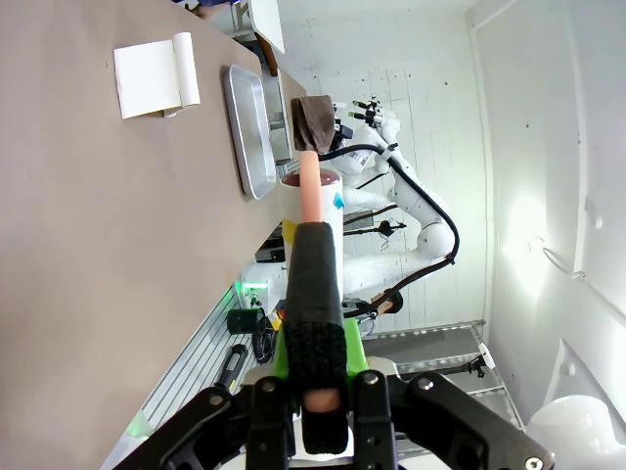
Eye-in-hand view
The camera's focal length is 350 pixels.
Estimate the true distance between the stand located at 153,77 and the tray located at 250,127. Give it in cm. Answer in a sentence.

The straight-line distance between the stand located at 153,77 and the tray located at 250,127 is 59.4 cm.

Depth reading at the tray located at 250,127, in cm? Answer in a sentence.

Seen from the camera, the tray located at 250,127 lies at a depth of 98.5 cm.

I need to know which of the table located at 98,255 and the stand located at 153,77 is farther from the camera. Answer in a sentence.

Depth comparison of the table located at 98,255 and the stand located at 153,77: the farther is the stand.

